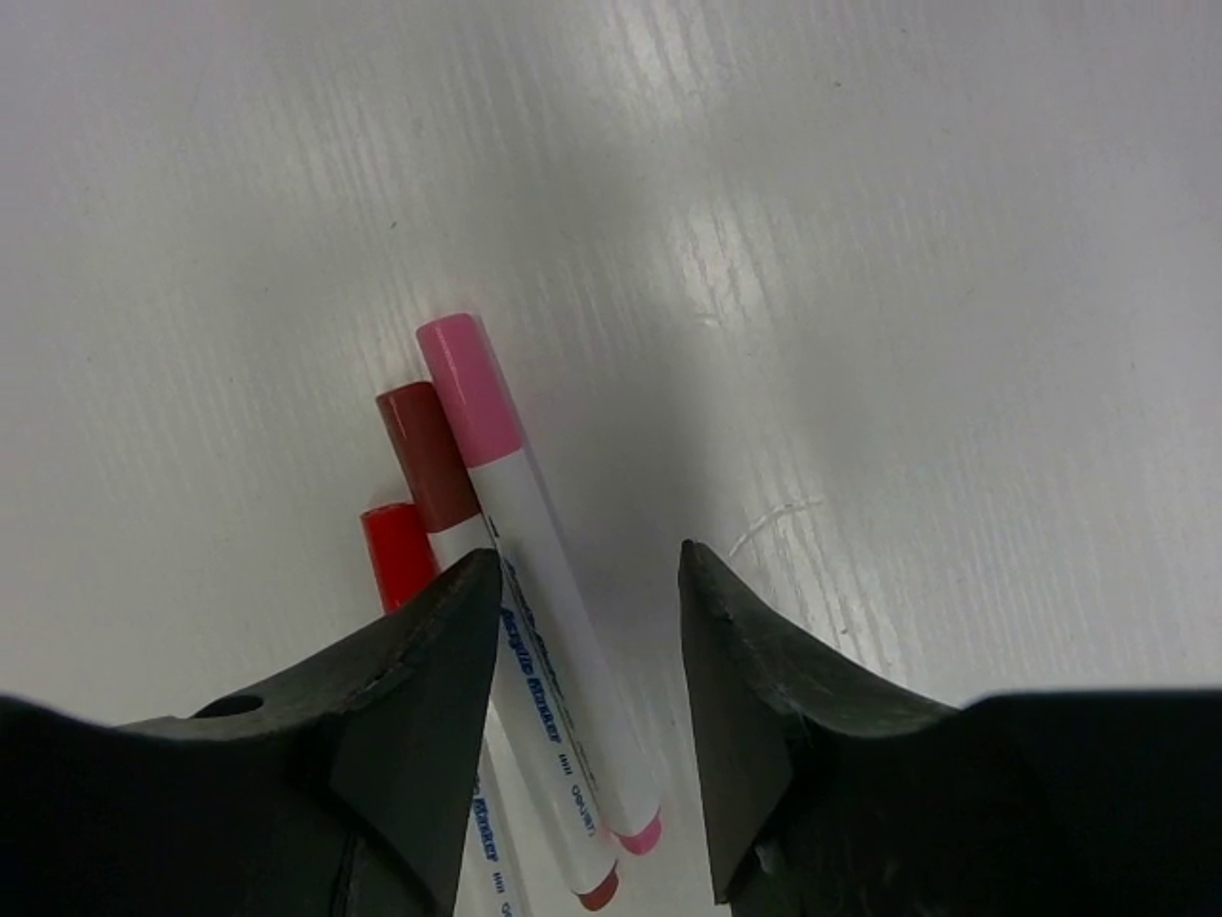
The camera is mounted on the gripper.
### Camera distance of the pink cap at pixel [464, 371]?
15.0 centimeters

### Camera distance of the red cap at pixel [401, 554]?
15.4 centimeters

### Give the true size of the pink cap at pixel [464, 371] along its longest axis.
3.0 centimeters

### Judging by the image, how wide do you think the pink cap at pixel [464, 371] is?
1.3 centimeters

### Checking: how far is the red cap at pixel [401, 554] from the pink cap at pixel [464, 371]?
4.0 centimeters

